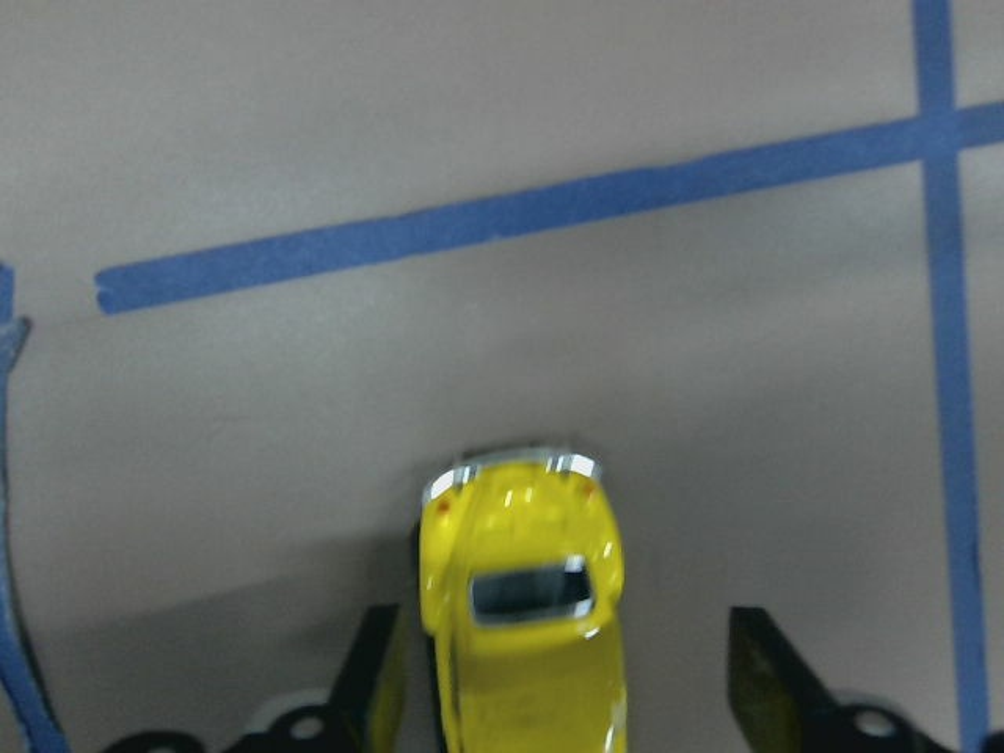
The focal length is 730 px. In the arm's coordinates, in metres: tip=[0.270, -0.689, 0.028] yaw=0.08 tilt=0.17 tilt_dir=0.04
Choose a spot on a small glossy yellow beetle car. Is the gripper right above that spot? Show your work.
Small glossy yellow beetle car: at (521, 560)
Where the gripper would land: (558, 632)
Offset right in the picture ~ -0.008 m
Offset up in the picture ~ 0.016 m
Picture right, in the arm's axes = (cos(yaw), sin(yaw)) = (cos(0.08), sin(0.08)) = (0.997, 0.080)
Picture up, in the arm's axes = (-sin(yaw), cos(yaw)) = (-0.080, 0.997)
Move = offset right * picture right + offset up * picture up = -0.008 * (0.997, 0.080) + 0.016 * (-0.080, 0.997) = (-0.009, 0.015) m
Target = tip + move = (0.270, -0.689) + (-0.009, 0.015) = (0.261, -0.674) m
Length of the move = sqrt((-0.009)**2 + 0.015**2) = 0.017 m
Lined up (within 0.02 m)? 0.017 < 0.02, so yes
